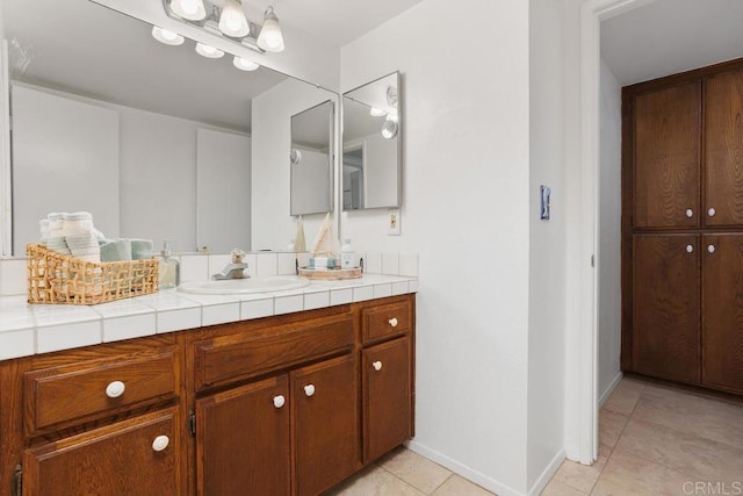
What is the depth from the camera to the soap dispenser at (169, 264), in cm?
132.9
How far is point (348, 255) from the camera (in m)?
1.749
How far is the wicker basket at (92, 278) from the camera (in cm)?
98.4
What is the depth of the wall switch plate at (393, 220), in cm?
183.9
